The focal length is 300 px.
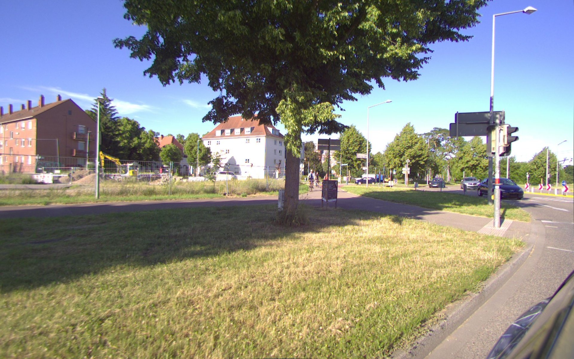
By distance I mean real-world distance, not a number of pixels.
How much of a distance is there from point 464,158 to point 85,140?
257ft

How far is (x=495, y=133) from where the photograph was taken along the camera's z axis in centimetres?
953

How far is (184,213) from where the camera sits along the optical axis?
32.0 ft

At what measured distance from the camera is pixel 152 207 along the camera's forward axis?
11.4m

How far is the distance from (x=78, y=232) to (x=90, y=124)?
56.6 metres

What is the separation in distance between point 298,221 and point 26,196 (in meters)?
12.3

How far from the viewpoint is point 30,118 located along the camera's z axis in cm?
4759

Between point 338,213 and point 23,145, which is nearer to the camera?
point 338,213

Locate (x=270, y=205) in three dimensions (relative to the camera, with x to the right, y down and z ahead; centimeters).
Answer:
(-53, 120, 1265)

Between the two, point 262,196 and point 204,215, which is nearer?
point 204,215

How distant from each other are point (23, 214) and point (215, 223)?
6237mm

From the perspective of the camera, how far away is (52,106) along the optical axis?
48.7 metres

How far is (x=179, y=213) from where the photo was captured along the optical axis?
31.4 ft

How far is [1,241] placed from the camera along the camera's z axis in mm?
5965

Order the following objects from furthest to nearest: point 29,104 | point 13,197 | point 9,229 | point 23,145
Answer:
point 29,104
point 23,145
point 13,197
point 9,229

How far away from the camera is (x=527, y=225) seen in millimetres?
9359

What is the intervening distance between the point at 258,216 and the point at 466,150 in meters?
74.6

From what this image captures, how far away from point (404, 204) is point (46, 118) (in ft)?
184

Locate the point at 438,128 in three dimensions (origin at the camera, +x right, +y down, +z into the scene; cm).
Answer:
(3898, -1149, 7468)

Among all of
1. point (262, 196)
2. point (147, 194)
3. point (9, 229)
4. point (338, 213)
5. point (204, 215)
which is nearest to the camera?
point (9, 229)

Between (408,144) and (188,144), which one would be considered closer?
(408,144)

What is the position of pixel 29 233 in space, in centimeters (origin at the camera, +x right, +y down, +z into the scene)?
(-585, 126, 684)

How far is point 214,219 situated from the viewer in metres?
8.61
